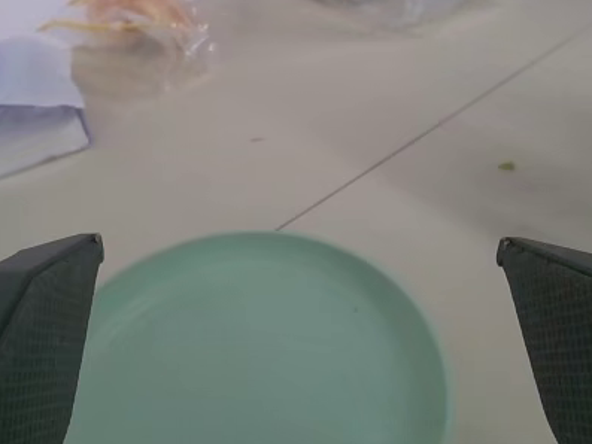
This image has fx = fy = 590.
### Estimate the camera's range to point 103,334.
327 mm.

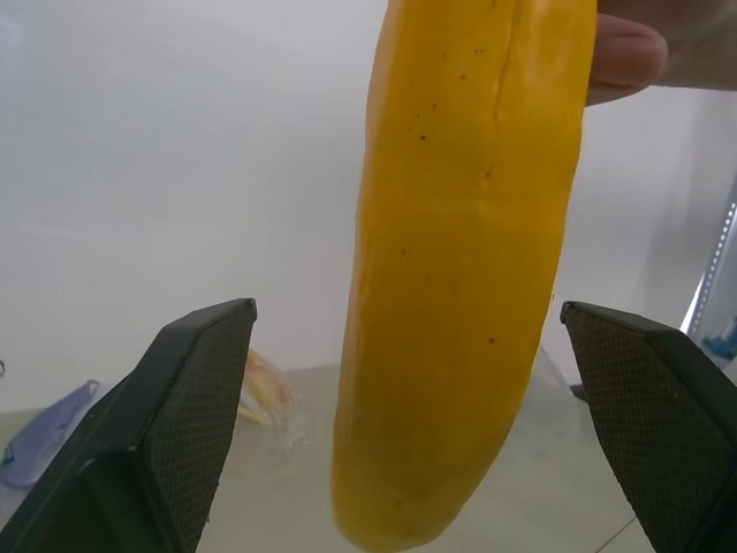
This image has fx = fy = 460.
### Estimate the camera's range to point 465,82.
66 mm.

